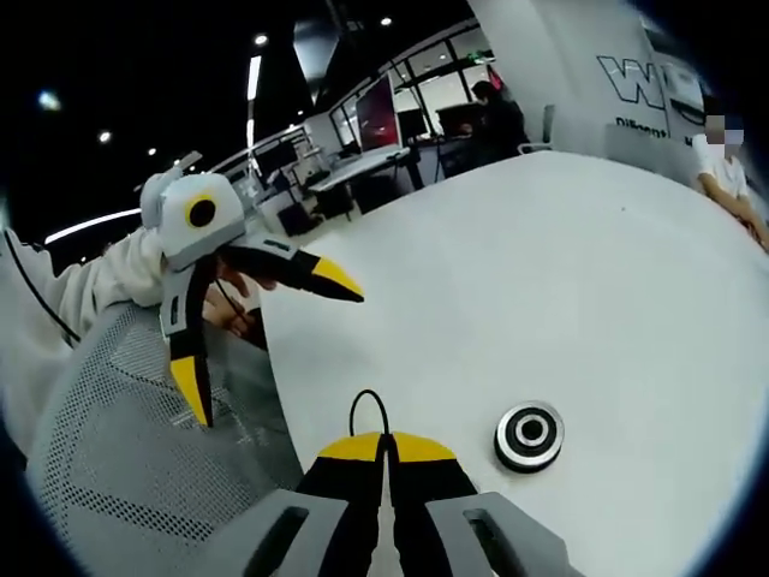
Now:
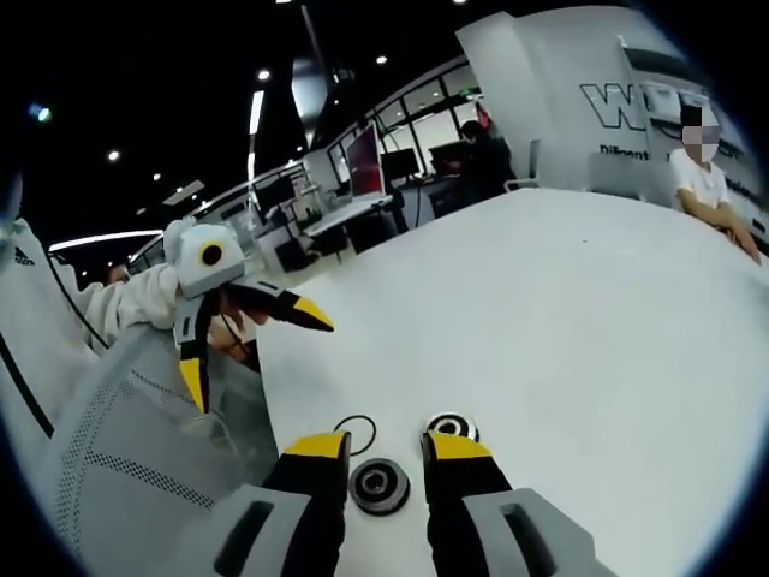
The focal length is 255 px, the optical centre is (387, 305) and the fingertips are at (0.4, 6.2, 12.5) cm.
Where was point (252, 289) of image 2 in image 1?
[258, 250]
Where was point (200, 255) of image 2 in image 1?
[187, 214]
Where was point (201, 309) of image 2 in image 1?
[192, 285]
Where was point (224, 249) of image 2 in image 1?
[218, 204]
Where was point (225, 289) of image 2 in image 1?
[222, 252]
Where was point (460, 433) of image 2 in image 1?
[548, 434]
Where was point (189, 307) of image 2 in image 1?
[177, 282]
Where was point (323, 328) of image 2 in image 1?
[351, 298]
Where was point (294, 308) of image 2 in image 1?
[313, 273]
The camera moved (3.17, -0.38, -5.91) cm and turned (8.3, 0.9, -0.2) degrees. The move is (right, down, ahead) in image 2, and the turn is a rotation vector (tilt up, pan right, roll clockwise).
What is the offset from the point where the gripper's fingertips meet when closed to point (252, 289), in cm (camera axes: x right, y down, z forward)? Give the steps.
Match in image 1: (258, 250)
Lens distortion: too large to triangulate
Depth ≈ 24.8 cm
Right of the camera ≈ -14.6 cm
Down from the camera ≈ -1.8 cm
Offset = (right, down, depth) - fingertips = (-14.6, -1.8, 24.8) - (0.4, 6.2, 12.5) = (-15.0, -8.0, 12.3) cm
Between the fingers? no
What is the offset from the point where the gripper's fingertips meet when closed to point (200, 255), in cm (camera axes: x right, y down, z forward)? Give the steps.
Match in image 1: (187, 214)
Lens distortion: too large to triangulate
Depth ≈ 19.9 cm
Right of the camera ≈ -18.6 cm
Down from the camera ≈ -5.0 cm
Offset = (right, down, depth) - fingertips = (-18.6, -5.0, 19.9) - (0.4, 6.2, 12.5) = (-19.0, -11.2, 7.4) cm
Between the fingers? no
